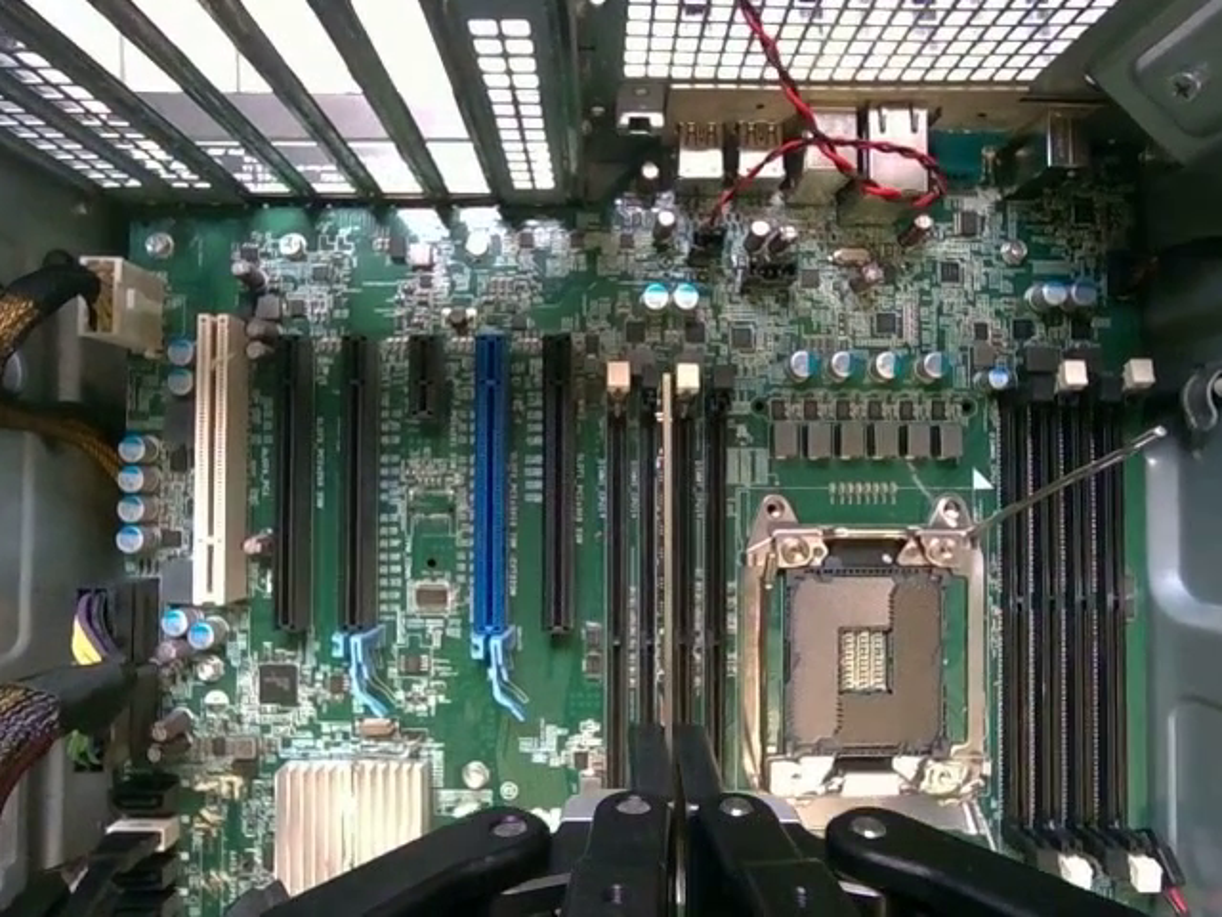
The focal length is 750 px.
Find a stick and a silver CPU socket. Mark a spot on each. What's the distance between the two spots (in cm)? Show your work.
Stick: at (667, 554), depth ≈ 22.8 cm
Silver CPU socket: at (869, 652), depth ≈ 23.5 cm
Gap in the image plane ≈ 7.2 cm
Depth gap = 23.5 − 22.8 = 0.7 cm
Total distance = √(gap in the image plane² + depth gap²) = √(7.2² + 0.7²) = 7.2 cm
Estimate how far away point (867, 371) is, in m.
0.238
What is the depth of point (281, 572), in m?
0.226
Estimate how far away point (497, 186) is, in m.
0.224
